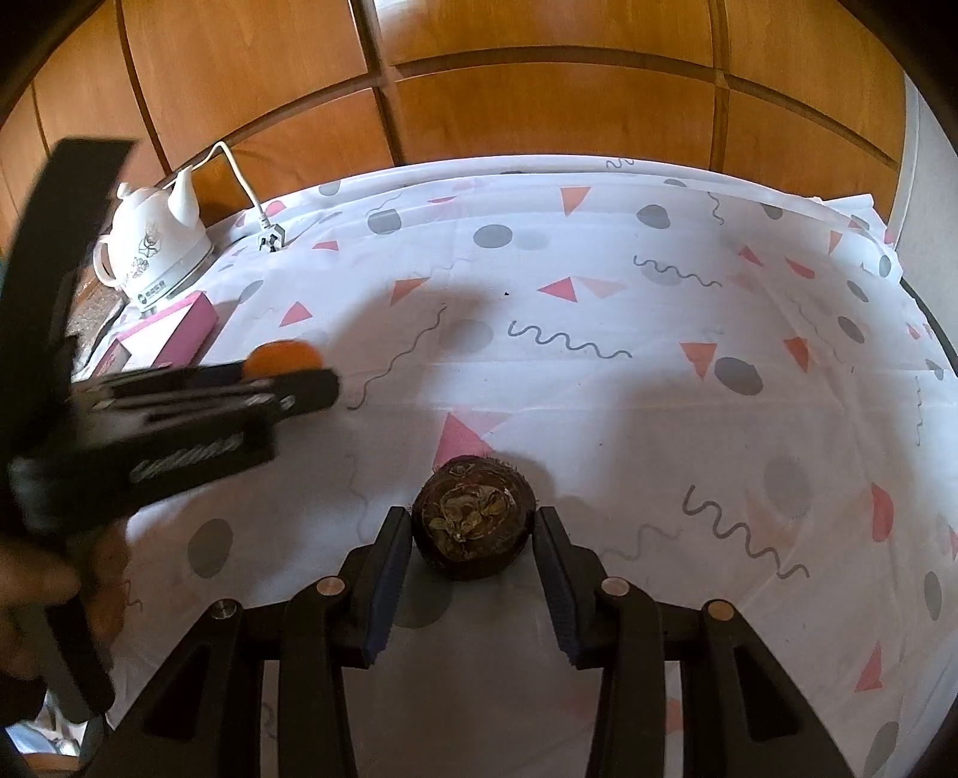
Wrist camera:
Let me know the depth of the round dark brown fruit at (473, 511). [meters] Roughly is fine. Return JSON. Answer: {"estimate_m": 0.12}
What's the round dark brown fruit at (473, 511)'s width, in meters? Roughly is fine. Return JSON. Answer: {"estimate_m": 0.04}
